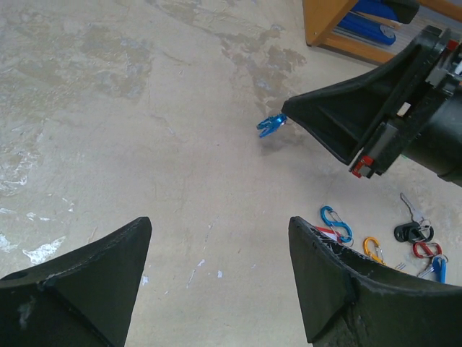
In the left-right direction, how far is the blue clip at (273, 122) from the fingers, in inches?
right 2.1
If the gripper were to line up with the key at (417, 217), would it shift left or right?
right
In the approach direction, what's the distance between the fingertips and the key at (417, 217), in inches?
5.4
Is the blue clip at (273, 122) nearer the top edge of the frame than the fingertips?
yes
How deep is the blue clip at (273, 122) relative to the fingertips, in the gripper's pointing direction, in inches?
6.9
